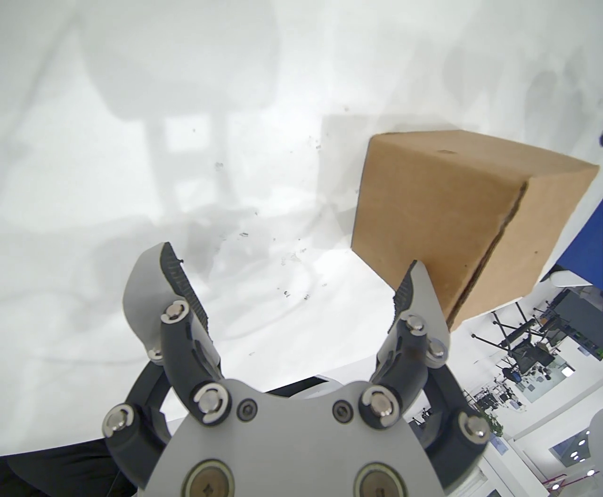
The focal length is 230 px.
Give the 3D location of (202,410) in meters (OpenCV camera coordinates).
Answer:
(-0.023, 0.039, 0.055)

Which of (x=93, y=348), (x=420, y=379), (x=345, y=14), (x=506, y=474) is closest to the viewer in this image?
(x=420, y=379)

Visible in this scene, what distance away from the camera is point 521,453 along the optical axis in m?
3.806

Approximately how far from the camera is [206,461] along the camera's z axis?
4.8cm

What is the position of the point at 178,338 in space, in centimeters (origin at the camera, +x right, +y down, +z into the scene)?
(-3.7, 2.7, 7.2)

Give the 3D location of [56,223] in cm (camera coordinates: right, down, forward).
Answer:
(-10.7, -1.4, 9.5)

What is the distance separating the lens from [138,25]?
0.233 ft

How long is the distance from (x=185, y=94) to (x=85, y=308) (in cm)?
12.7

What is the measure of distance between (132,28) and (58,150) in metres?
0.054

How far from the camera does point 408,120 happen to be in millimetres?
132

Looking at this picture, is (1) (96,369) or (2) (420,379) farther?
(1) (96,369)

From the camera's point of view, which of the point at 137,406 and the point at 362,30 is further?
the point at 362,30

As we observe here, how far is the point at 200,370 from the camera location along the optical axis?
0.066 meters

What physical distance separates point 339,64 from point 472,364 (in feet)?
18.181

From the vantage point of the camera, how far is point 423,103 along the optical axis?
0.129m

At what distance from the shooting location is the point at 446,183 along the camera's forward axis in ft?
0.316

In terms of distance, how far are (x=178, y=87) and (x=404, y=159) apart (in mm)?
108

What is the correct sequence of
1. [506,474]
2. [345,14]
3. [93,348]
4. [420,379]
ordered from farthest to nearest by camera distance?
[506,474]
[93,348]
[345,14]
[420,379]

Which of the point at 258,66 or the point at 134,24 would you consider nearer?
the point at 134,24

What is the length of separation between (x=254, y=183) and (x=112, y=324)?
0.406 ft

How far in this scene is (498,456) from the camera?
4066 mm

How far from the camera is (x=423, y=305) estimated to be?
0.302 feet

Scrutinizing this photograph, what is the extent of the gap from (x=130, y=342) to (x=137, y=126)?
0.448 ft
